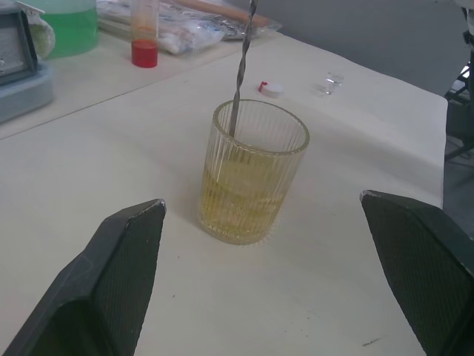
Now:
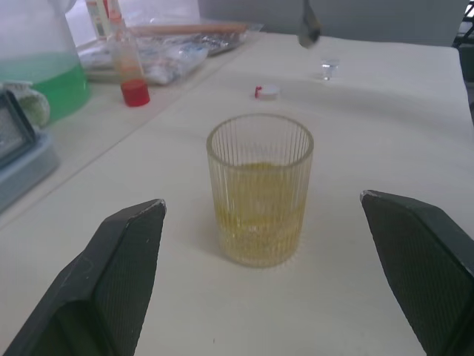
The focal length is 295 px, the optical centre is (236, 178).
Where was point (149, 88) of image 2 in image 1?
[159, 53]
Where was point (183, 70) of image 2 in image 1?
[196, 45]
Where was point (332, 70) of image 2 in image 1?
[336, 86]
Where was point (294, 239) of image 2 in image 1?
[267, 224]
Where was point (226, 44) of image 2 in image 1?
[242, 33]
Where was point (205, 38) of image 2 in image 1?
[224, 21]
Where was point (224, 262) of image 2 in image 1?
[197, 230]
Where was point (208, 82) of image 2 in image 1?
[217, 64]
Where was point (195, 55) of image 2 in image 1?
[211, 34]
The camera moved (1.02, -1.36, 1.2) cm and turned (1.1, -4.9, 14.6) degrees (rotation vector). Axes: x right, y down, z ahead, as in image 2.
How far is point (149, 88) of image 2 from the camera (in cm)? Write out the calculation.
Match in image 1: (159, 53)
Lens distortion: small
With the camera's turn undone = (159, 53) rotated by (-1.1, 4.9, -14.6) degrees = (158, 82)
Parallax in x = 158 - 149 = 9 px, too small to triangulate
Estimated depth ≈ 46.6 cm
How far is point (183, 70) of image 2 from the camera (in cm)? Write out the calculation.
Match in image 1: (196, 45)
Lens distortion: small
With the camera's turn undone = (196, 45) rotated by (-1.1, 4.9, -14.6) degrees = (191, 64)
Parallax in x = 191 - 183 = 8 px, too small to triangulate
Estimated depth ≈ 46.1 cm
